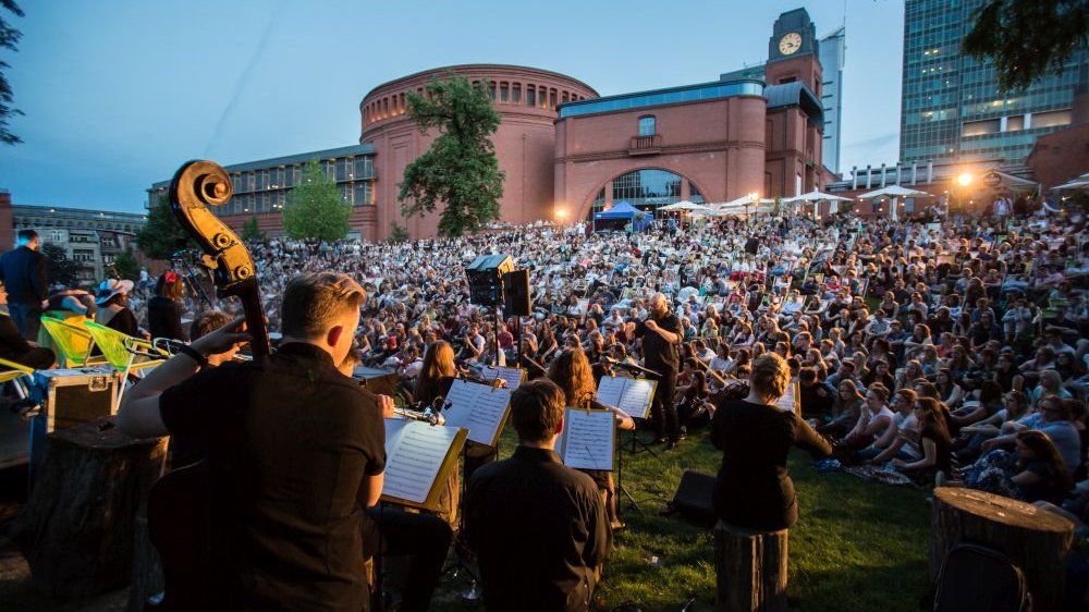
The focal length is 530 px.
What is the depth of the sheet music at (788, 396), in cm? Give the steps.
Opposite edges: (797, 380), (797, 415)
Real size ≈ 34.3 cm
Size in the image = 415 - 380 = 35 px
Depth = focal length × real size / size in the image = 530 × 34.3 / 35 = 519.4 cm
